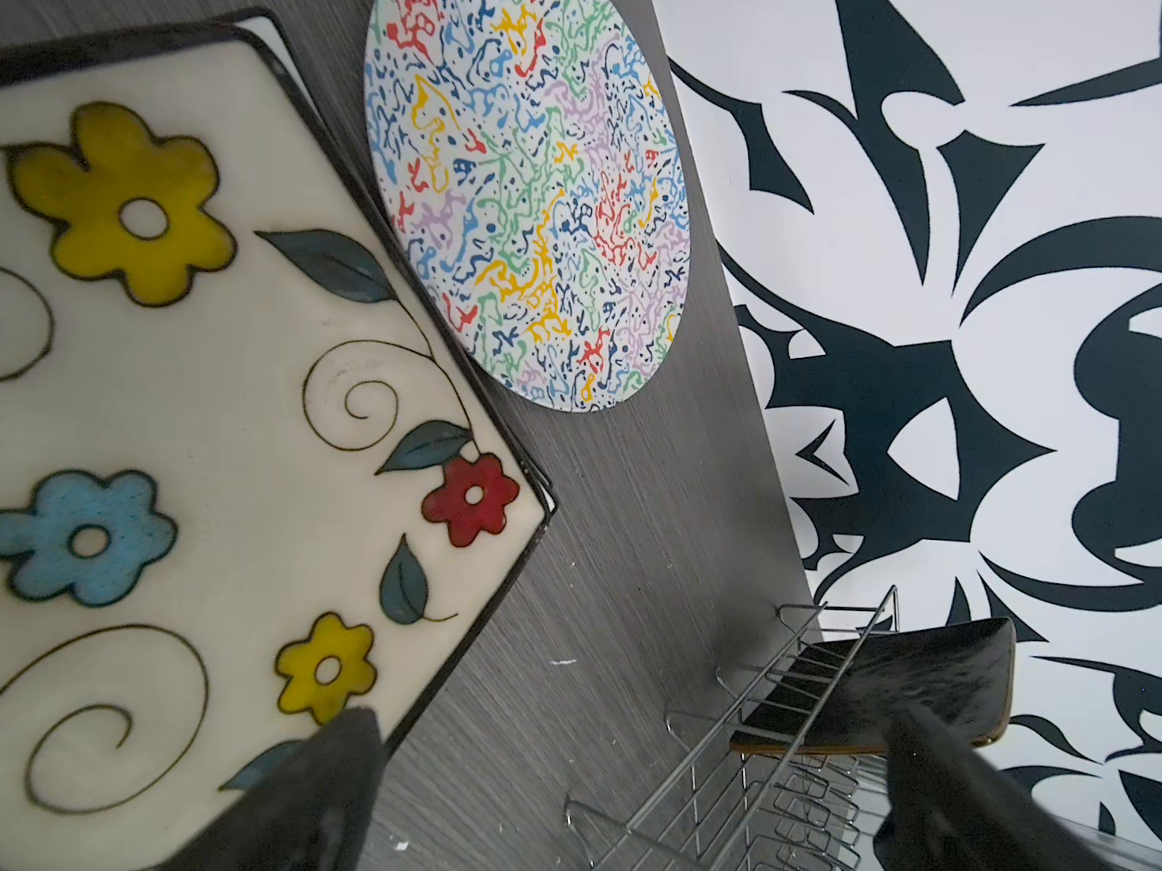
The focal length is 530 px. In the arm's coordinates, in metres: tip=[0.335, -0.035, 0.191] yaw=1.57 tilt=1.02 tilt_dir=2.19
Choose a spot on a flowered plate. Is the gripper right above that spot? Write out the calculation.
Flowered plate: pixel (198, 512)
Where the gripper would land: (282, 613)
Offset right in the picture: about -0.024 m
Offset up in the picture: about 0.034 m
Picture right, in the arm's axes = (cos(yaw), sin(yaw)) = (cos(1.57), sin(1.57)) = (0.001, 1.000)
Picture up, in the arm's axes = (-sin(yaw), cos(yaw)) = (-1.000, 0.001)
Move = offset right * picture right + offset up * picture up = -0.024 * (0.001, 1.000) + 0.034 * (-1.000, 0.001) = (-0.034, -0.024) m
Goal = tip + move = (0.335, -0.035) + (-0.034, -0.024) = (0.301, -0.059) m
Length of the move = sqrt((-0.034)^2 + (-0.024)^2) = 0.042 m
Lined up (within 0.02 m)? 0.042 >= 0.02, so no
